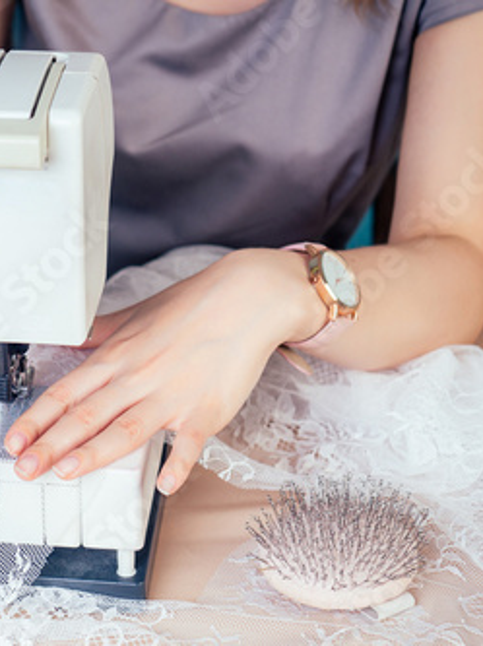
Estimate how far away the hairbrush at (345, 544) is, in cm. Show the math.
Edges: (246, 528), (425, 529)
Real size across the line of sight ≈ 9.0 cm
Apparent size = √((425 − 246)² + (529 − 528)²) = 179 px
Focal length ≈ 2180 px
Distance from the camera = focal length × real size ÷ apparent size = 2180 × 9.0 ÷ 179 = 109.6 cm
